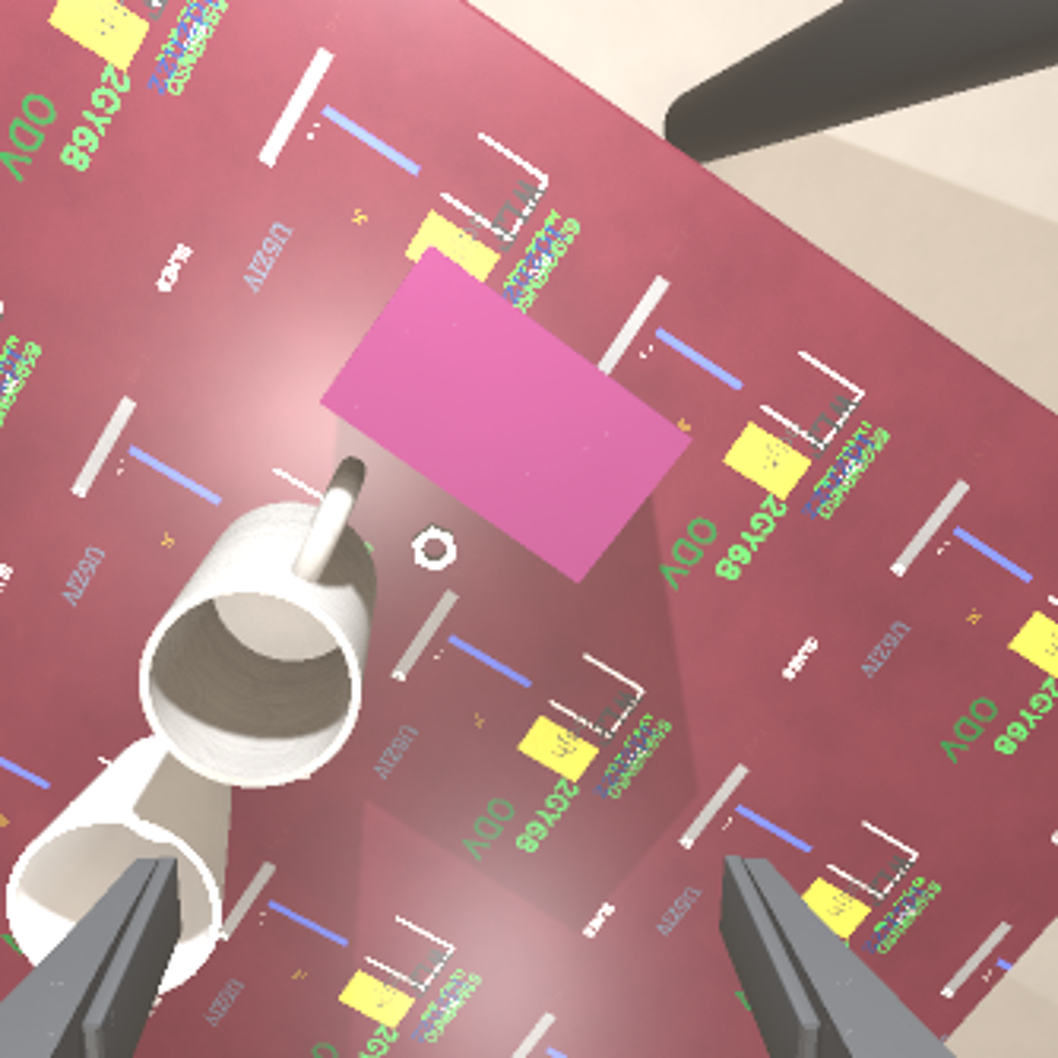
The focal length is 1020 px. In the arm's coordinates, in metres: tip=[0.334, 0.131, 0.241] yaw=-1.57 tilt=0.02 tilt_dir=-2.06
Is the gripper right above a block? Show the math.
Block: at (505, 416)
Where the gripper would land: (436, 456)
Error right in the picture ~ 0.021 m
Error up in the picture ~ 0.032 m
Picture right, in the arm's axes = (cos(yaw), sin(yaw)) = (cos(-1.57), sin(-1.57)) = (0.001, -1.000)
Picture up, in the arm's axes = (-sin(yaw), cos(yaw)) = (1.000, 0.001)
Move = error right * picture right + error up * picture up = 0.021 * (0.001, -1.000) + 0.032 * (1.000, 0.001) = (0.032, -0.021) m
Goal = tip + move = (0.334, 0.131) + (0.032, -0.021) = (0.366, 0.110) m
Distance to move = sqrt(0.032**2 + (-0.021)**2) = 0.038 m
Lined up (within 0.02 m)? 0.038 >= 0.02, so no
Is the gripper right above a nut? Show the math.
Nut: at (435, 559)
Where the gripper would land: (436, 456)
Error right in the picture ~ -0.001 m
Error up in the picture ~ -0.042 m
Picture right, in the arm's axes = (cos(yaw), sin(yaw)) = (cos(-1.57), sin(-1.57)) = (0.001, -1.000)
Picture up, in the arm's axes = (-sin(yaw), cos(yaw)) = (1.000, 0.001)
Move = error right * picture right + error up * picture up = -0.001 * (0.001, -1.000) + (-0.042) * (1.000, 0.001) = (-0.042, 0.001) m
Goal = tip + move = (0.334, 0.131) + (-0.042, 0.001) = (0.292, 0.132) m
Distance to move = sqrt((-0.042)**2 + 0.001**2) = 0.042 m
Lined up (within 0.02 m)? 0.042 >= 0.02, so no
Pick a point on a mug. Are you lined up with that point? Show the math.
Mug: at (267, 657)
Where the gripper would land: (436, 456)
Error right in the picture ~ -0.072 m
Error up in the picture ~ -0.085 m
Picture right, in the arm's axes = (cos(yaw), sin(yaw)) = (cos(-1.57), sin(-1.57)) = (0.001, -1.000)
Picture up, in the arm's axes = (-sin(yaw), cos(yaw)) = (1.000, 0.001)
Move = error right * picture right + error up * picture up = -0.072 * (0.001, -1.000) + (-0.085) * (1.000, 0.001) = (-0.085, 0.072) m
Goal = tip + move = (0.334, 0.131) + (-0.085, 0.072) = (0.249, 0.203) m
Distance to move = sqrt((-0.085)**2 + 0.072**2) = 0.111 m
Lined up (within 0.02 m)? 0.111 >= 0.02, so no
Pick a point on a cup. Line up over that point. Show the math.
Cup: at (106, 850)
Where the gripper would land: (436, 456)
Error right in the picture ~ -0.141 m
Error up in the picture ~ -0.164 m
Picture right, in the arm's axes = (cos(yaw), sin(yaw)) = (cos(-1.57), sin(-1.57)) = (0.001, -1.000)
Picture up, in the arm's axes = (-sin(yaw), cos(yaw)) = (1.000, 0.001)
Move = error right * picture right + error up * picture up = -0.141 * (0.001, -1.000) + (-0.164) * (1.000, 0.001) = (-0.164, 0.141) m
Goal = tip + move = (0.334, 0.131) + (-0.164, 0.141) = (0.170, 0.272) m
Distance to move = sqrt((-0.164)**2 + 0.141**2) = 0.216 m
Lined up before moving (within 0.02 m)? 0.216 >= 0.02, so no
